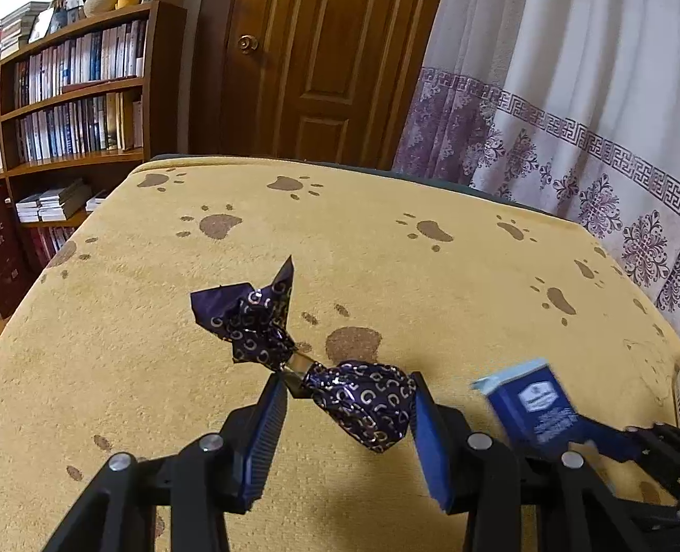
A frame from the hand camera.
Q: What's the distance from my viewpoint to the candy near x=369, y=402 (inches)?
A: It's 3.9 inches away.
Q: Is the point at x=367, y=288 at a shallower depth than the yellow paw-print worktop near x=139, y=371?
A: No
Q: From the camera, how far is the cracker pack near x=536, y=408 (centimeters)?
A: About 14.6 centimeters.
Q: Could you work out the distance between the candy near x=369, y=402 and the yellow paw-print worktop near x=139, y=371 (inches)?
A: I get 5.5 inches.
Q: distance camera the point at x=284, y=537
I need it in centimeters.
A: About 10.5 centimeters from the camera.
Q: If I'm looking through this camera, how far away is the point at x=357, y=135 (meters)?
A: Estimated at 1.135 meters.
